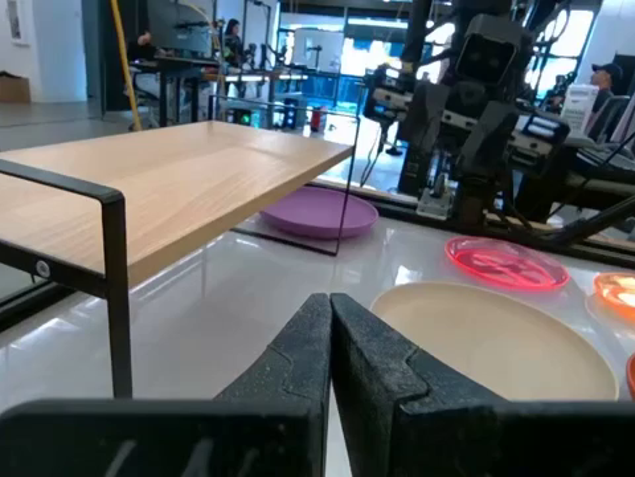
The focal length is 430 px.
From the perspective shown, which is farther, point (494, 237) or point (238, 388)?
point (494, 237)

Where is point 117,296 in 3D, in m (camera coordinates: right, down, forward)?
(-0.081, 0.023, 0.166)

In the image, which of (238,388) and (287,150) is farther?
(287,150)

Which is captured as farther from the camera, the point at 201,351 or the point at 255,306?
the point at 255,306

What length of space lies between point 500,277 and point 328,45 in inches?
162.20

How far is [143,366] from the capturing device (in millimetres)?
330

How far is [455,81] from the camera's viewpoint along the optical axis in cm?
41.7

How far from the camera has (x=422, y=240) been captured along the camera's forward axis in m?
0.680

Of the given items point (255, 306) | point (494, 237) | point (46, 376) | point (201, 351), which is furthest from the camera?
point (494, 237)

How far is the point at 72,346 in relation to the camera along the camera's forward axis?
33.9 centimetres

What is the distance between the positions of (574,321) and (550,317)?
63mm

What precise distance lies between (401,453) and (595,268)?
2.423ft

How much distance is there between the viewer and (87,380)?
306 mm

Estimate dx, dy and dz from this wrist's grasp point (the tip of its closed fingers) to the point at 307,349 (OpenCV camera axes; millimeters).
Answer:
(-5, -1, -36)

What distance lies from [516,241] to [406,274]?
10.96 inches

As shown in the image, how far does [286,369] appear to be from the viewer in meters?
0.066

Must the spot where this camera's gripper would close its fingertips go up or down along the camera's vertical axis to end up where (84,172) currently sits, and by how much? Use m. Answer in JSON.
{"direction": "up", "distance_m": 0.066}

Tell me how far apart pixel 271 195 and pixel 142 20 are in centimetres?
480.8

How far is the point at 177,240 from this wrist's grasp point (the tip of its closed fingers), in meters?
0.126

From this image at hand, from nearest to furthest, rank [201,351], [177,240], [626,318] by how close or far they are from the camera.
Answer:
[177,240]
[201,351]
[626,318]

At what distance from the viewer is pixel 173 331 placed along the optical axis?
37.8 cm

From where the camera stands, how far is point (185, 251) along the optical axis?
0.217 m

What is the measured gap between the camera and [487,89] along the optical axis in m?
0.414

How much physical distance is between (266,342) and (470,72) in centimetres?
31.4

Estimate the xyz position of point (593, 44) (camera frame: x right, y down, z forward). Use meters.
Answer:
(2.697, -1.903, 4.373)

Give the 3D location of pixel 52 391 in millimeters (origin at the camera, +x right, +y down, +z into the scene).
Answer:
(-190, 110, 292)

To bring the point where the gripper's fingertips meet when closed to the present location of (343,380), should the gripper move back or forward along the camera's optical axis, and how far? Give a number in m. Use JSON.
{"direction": "back", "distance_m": 0.023}
